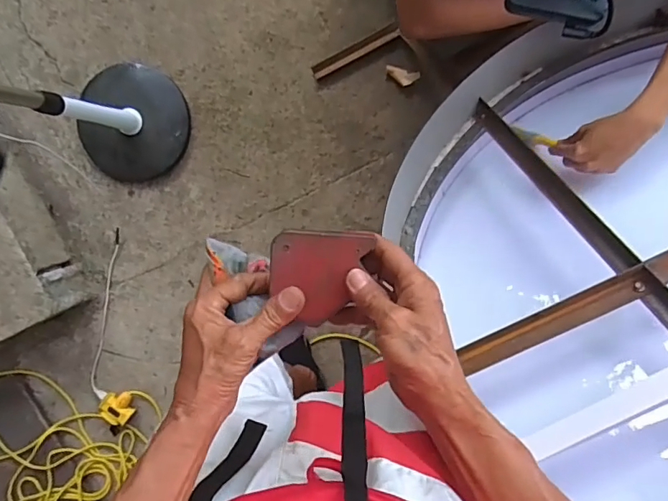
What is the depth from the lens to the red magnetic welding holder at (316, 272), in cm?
40.9
